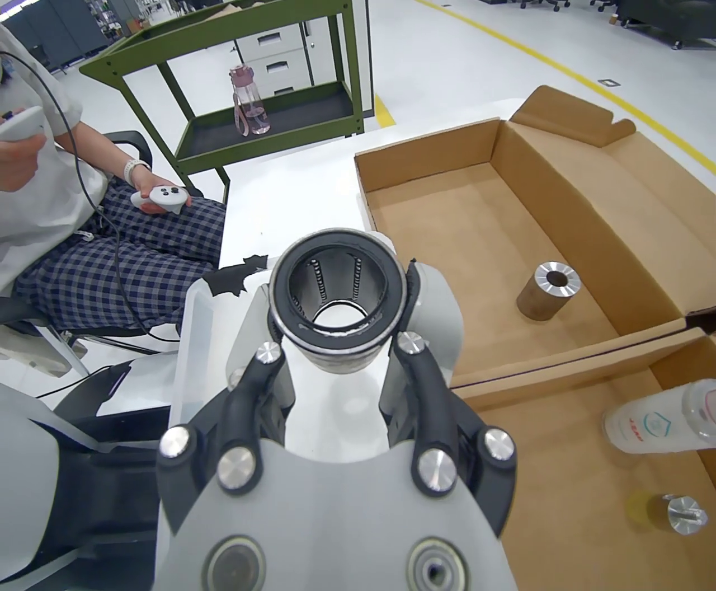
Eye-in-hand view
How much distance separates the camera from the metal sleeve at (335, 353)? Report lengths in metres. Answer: about 0.098 m
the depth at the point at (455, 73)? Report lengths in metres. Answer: about 1.981 m
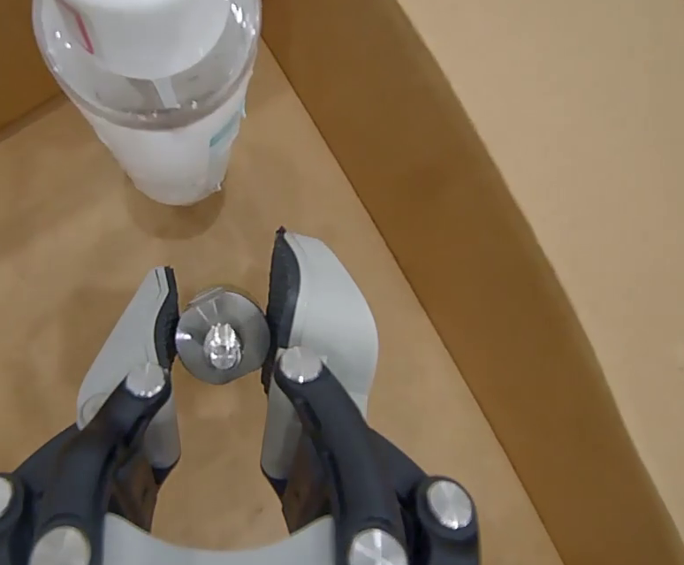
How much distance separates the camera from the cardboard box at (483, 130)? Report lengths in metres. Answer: about 0.118 m
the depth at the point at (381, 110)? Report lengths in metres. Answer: about 0.139 m
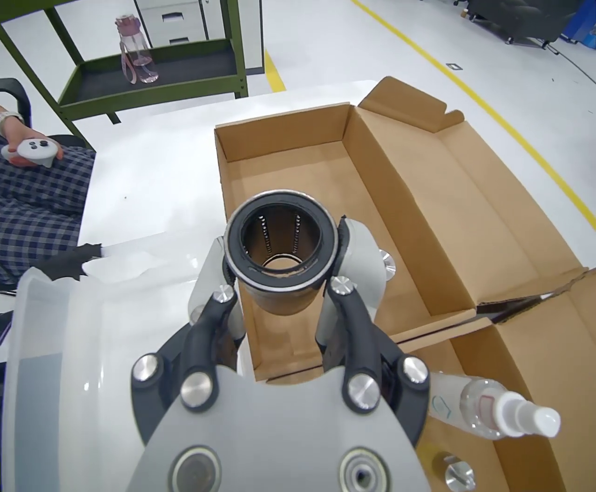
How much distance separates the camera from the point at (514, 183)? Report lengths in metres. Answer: about 0.345 m
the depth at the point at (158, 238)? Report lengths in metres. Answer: about 0.205 m
